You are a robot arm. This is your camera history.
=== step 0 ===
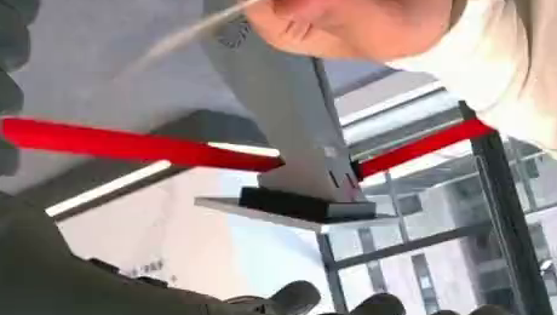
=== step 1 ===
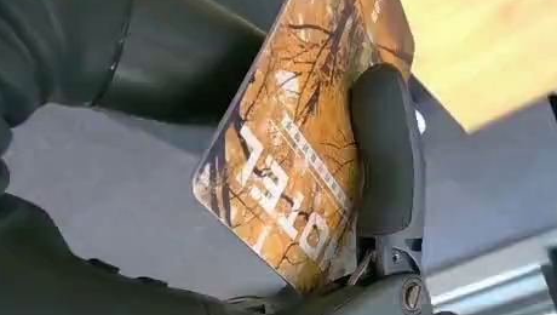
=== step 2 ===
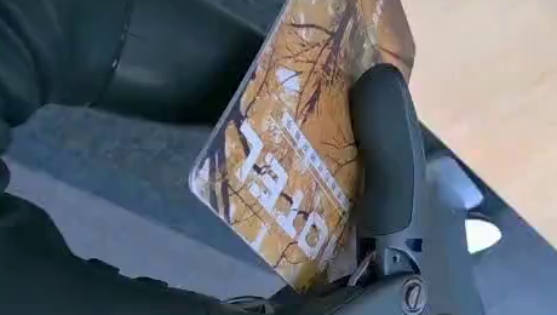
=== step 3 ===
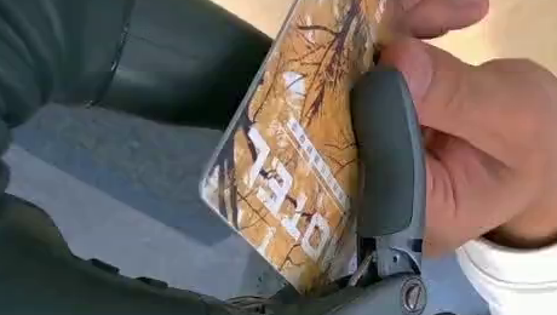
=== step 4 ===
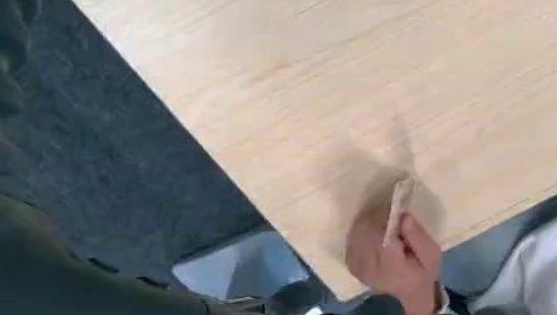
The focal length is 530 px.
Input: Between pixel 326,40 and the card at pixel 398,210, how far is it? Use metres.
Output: 0.18 m.
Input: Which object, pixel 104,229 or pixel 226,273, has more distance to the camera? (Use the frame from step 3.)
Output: Pixel 226,273.
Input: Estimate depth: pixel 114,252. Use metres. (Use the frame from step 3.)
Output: 2.13 m.
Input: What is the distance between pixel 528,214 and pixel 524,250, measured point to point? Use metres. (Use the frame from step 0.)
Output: 0.19 m.
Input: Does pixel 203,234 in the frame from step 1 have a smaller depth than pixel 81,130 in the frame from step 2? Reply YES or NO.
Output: NO.
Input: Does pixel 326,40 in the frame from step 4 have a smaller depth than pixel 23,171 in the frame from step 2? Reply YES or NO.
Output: YES.
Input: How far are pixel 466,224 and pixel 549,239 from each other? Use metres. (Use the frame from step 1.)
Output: 0.73 m.
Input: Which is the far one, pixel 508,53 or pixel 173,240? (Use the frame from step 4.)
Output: Pixel 173,240.
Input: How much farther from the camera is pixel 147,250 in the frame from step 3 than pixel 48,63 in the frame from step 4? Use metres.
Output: 0.93 m.
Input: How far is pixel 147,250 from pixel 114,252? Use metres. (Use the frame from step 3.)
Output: 0.12 m.
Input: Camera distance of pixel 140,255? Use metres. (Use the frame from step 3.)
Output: 2.17 m.
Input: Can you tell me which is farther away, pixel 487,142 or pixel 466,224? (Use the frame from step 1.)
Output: Pixel 466,224.
